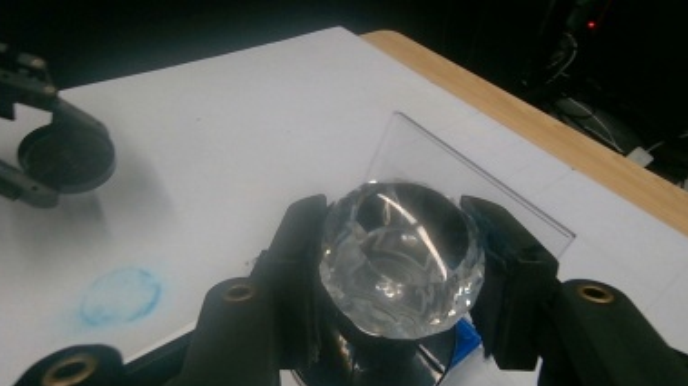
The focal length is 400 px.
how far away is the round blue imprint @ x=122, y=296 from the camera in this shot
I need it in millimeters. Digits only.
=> 260
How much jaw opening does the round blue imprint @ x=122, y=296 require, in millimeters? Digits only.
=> 48
